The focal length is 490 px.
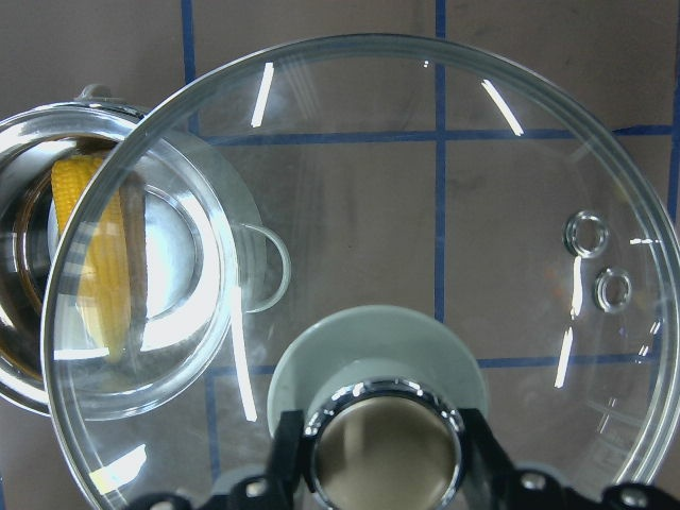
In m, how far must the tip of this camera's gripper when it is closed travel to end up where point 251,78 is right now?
0.132

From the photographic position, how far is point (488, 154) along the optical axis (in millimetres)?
486

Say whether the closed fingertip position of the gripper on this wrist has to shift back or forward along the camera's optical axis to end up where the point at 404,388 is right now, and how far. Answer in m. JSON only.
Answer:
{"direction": "back", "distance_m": 0.023}

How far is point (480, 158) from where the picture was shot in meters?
0.487

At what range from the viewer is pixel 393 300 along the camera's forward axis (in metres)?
0.509

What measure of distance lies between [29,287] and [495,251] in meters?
0.439

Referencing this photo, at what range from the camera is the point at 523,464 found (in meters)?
0.438

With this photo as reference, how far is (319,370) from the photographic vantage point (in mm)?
156

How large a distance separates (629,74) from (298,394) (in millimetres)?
489

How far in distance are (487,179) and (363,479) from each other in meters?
0.404

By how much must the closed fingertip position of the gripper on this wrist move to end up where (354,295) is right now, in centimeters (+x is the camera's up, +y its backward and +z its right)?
(1.5, -34.3, -0.3)

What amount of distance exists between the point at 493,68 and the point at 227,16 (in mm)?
364

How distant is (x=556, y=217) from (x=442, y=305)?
5.54 inches

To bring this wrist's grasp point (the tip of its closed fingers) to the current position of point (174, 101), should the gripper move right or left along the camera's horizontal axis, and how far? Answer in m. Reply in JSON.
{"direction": "left", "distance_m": 0.072}

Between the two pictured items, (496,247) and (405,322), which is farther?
(496,247)

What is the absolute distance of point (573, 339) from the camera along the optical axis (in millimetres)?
501

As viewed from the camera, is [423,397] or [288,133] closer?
[423,397]

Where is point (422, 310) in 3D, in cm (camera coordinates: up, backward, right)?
(-6.1, -51.2, 7.9)

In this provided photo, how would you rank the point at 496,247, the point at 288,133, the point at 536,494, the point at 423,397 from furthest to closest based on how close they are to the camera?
the point at 496,247
the point at 288,133
the point at 423,397
the point at 536,494

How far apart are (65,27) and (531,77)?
0.463 metres

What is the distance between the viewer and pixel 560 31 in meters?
0.473

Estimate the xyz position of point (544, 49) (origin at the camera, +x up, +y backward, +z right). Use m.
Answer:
(0.197, -0.475, 0.192)

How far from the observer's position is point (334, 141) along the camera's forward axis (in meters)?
0.482

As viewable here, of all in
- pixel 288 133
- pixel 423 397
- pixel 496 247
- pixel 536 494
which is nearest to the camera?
pixel 536 494

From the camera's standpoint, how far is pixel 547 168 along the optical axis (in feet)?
1.445

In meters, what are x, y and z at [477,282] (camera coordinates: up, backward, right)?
(-0.031, -0.507, 0.135)

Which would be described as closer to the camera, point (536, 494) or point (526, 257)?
point (536, 494)
